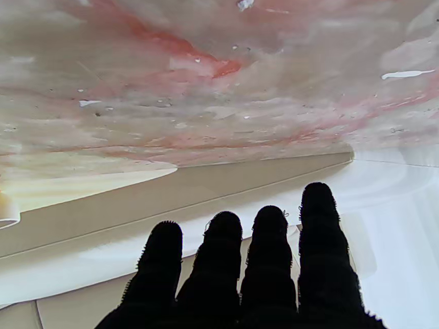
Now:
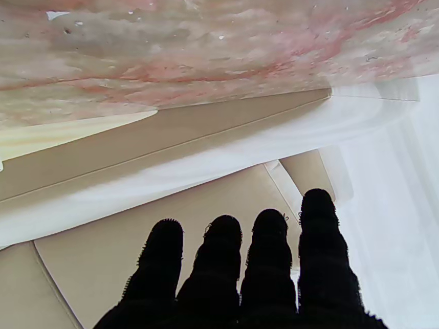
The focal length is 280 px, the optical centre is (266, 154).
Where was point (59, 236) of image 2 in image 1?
[63, 297]
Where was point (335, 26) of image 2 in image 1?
[363, 108]
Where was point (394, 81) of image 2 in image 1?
[418, 147]
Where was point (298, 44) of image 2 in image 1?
[323, 121]
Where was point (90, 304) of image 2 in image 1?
out of view
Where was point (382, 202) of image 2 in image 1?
[407, 278]
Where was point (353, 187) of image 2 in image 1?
[375, 259]
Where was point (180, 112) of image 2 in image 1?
[200, 171]
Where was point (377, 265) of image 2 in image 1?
out of view
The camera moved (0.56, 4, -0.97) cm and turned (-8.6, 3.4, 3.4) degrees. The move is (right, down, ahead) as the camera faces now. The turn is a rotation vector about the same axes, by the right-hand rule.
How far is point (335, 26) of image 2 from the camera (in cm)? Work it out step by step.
In image 1: (363, 108)
Lens distortion: small
With the camera's turn undone = (363, 108) rotated by (8.6, -3.4, -3.4) degrees = (344, 59)
Disparity in y = 59 - 26 = 33 px
Pixels from centre = 59 - 154 = -95 px
Depth = (focal length × move down - pixels from centre × move ahead) / disparity = (280 × 4 - (-95) × (-0.97)) / 33 = (1120 - 92.15) / 33 = 1027.85 / 33 = 31.1 cm
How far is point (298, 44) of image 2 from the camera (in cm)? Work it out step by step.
In image 1: (323, 121)
Lens distortion: small
With the camera's turn undone = (323, 121) rotated by (8.6, -3.4, -3.4) degrees = (304, 75)
Disparity in y = 75 - 44 = 31 px
Pixels from centre = 75 - 154 = -79 px
Depth = (focal length × move down - pixels from centre × move ahead) / disparity = (280 × 4 - (-79) × (-0.97)) / 31 = (1120 - 76.63) / 31 = 1043.37 / 31 = 33.7 cm
